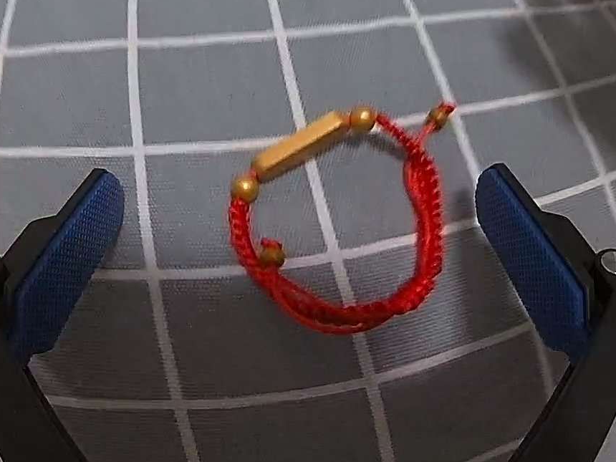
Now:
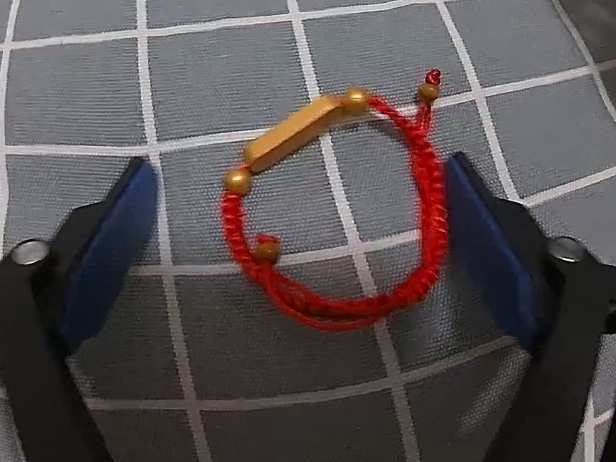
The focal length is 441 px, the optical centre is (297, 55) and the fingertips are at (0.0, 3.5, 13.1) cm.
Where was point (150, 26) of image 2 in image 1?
[141, 39]
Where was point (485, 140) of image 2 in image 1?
[462, 156]
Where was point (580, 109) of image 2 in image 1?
[551, 128]
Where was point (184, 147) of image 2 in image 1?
[172, 156]
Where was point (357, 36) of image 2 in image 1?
[339, 54]
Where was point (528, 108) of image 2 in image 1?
[501, 127]
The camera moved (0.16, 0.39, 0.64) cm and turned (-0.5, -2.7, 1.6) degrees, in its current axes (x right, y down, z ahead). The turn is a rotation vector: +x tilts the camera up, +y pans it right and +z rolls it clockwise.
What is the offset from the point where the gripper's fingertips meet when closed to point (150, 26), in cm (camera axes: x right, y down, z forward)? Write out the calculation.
Same point in image 1: (141, 39)
Lens distortion: too large to triangulate
Depth by eye ≈ 13.4 cm
Right of the camera = (x − centre x) × depth / focal length = (150 − 297) × 13.4 / 441 = -4.5 cm
Down from the camera = (y − centre y) × depth / focal length = (26 − 55) × 13.4 / 441 = -0.9 cm
From the fingertips = (right, down, depth) − fingertips = (-4.5, -0.9, 13.4) − (0.0, 3.5, 13.1) = (-4.5, -4.4, 0.3) cm
Between the fingers? no
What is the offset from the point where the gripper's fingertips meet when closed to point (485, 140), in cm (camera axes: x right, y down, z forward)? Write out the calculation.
Same point in image 1: (462, 156)
Lens distortion: too large to triangulate
Depth by eye ≈ 11.8 cm
Right of the camera ≈ 5.5 cm
Down from the camera ≈ 2.5 cm
From the fingertips = (right, down, depth) − fingertips = (5.5, 2.5, 11.8) − (0.0, 3.5, 13.1) = (5.5, -1.0, -1.3) cm
Between the fingers? no
